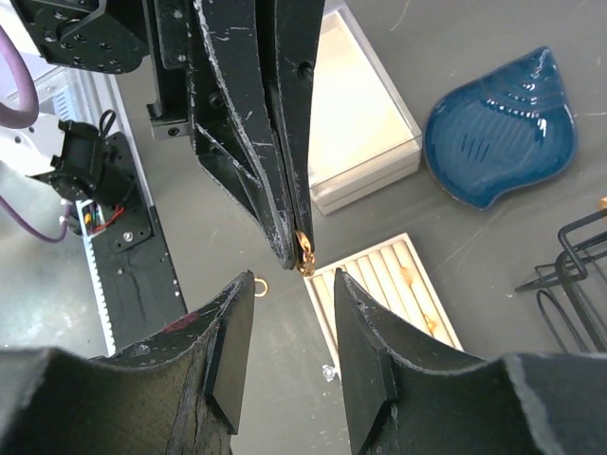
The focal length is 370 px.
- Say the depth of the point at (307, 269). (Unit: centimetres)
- 16.4cm
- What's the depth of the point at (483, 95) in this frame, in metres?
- 0.455m
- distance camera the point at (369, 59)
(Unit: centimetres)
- 44.5cm
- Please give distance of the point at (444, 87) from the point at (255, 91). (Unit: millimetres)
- 429mm
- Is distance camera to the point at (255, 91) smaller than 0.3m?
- yes
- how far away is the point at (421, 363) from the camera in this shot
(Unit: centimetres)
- 6.5cm
